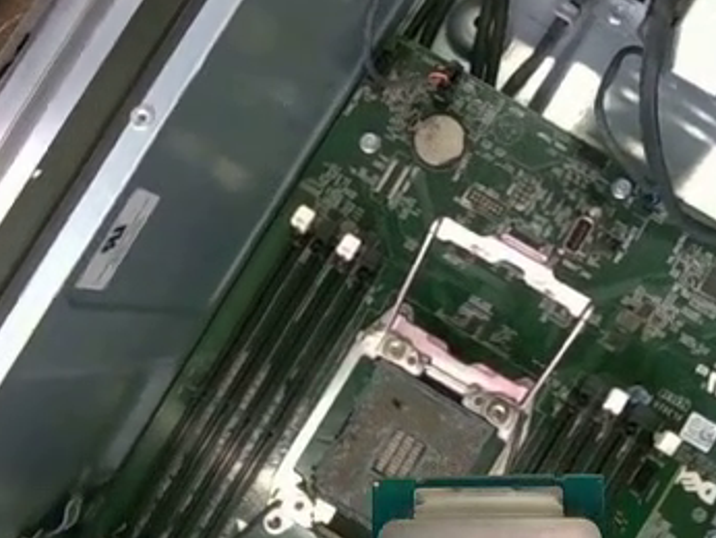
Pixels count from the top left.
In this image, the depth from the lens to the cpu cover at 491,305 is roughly 31.7 cm.
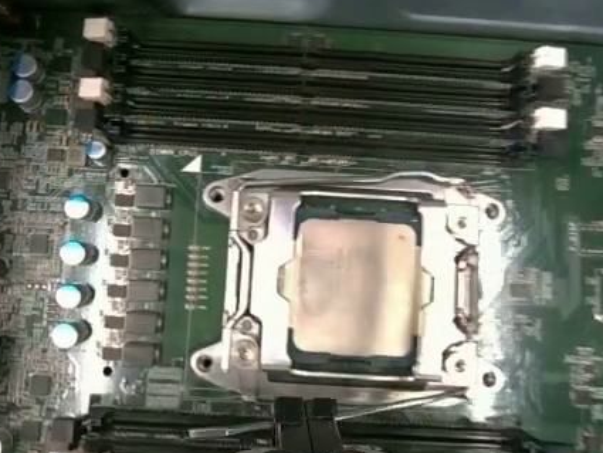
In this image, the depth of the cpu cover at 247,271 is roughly 18.4 cm.
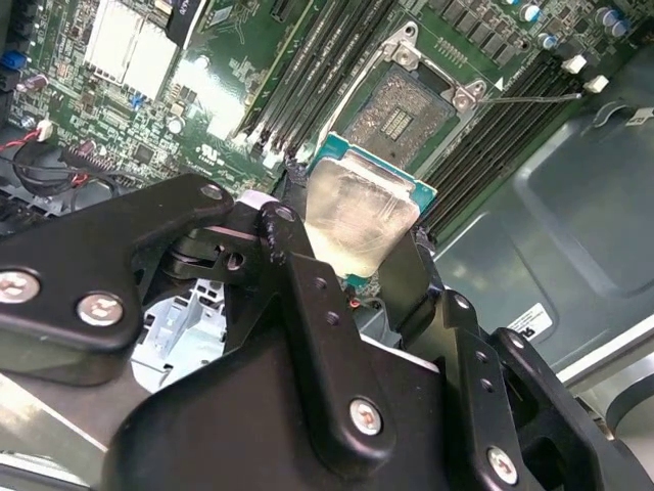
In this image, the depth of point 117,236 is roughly 7.5 cm.
